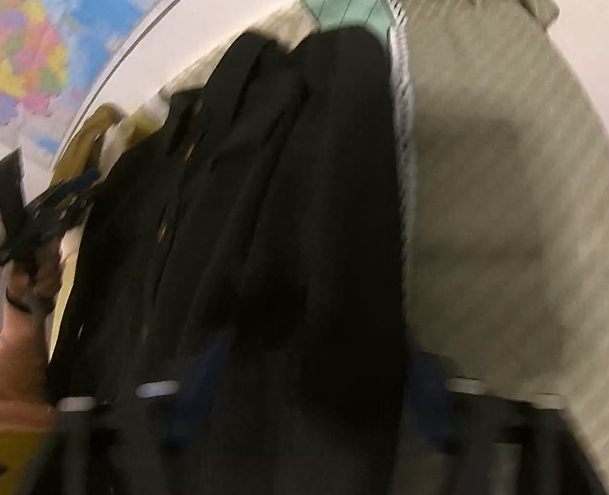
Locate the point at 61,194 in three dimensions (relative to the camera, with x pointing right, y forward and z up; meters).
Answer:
(-0.265, 0.244, 0.060)

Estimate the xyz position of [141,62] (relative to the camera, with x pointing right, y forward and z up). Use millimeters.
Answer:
(-279, 385, 316)

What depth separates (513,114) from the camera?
4.21 inches

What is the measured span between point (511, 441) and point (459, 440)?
15mm

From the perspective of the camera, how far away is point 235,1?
275mm

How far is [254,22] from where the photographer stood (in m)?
0.301

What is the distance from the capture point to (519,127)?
10.3 centimetres

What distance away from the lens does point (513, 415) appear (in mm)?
55

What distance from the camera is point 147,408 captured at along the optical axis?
61 millimetres

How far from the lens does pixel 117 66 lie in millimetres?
399

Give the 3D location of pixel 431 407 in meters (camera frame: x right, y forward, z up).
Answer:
(0.033, 0.066, -0.042)

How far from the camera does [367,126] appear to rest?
0.455 feet

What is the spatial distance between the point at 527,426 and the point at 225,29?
463mm

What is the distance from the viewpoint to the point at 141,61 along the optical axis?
0.384 m
